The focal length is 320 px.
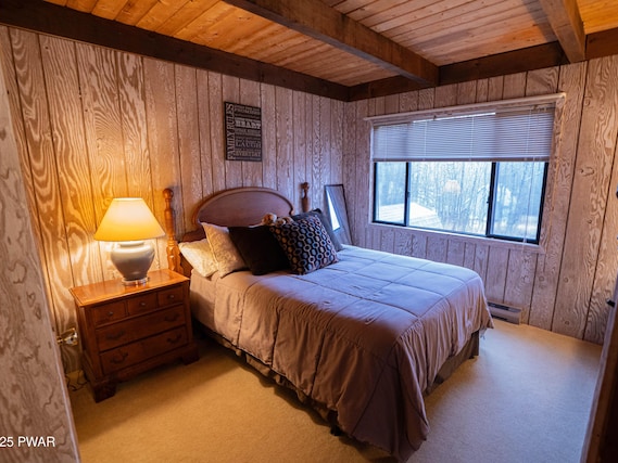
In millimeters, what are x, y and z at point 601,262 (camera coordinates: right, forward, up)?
(2373, 2514, -256)

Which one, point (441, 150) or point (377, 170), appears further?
point (377, 170)

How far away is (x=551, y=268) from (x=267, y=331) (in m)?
2.53

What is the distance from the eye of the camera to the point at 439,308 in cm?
188

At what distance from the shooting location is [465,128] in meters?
3.09

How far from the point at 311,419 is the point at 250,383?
535 millimetres

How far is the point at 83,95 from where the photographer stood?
2.23 meters

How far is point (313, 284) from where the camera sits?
223 centimetres

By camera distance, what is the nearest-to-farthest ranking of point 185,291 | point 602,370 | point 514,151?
point 602,370, point 185,291, point 514,151

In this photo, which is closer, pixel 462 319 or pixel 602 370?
pixel 602 370

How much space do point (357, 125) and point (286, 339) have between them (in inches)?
115

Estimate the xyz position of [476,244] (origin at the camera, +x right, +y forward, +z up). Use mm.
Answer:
(1688, 3171, -131)

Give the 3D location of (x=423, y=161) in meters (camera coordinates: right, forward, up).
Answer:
(1.24, 3.43, 0.76)

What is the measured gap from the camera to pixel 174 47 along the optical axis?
2.57 metres

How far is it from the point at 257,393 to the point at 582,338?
2730 millimetres

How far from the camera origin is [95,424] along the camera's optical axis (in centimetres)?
188

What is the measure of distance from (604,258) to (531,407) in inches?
57.5

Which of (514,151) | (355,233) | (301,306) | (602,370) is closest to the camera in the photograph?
(602,370)

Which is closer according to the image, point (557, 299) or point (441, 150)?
point (557, 299)

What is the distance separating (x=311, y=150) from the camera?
3742 millimetres

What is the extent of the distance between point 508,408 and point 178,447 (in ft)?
6.25

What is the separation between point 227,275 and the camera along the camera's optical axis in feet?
8.14

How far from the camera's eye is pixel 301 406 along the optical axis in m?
1.99
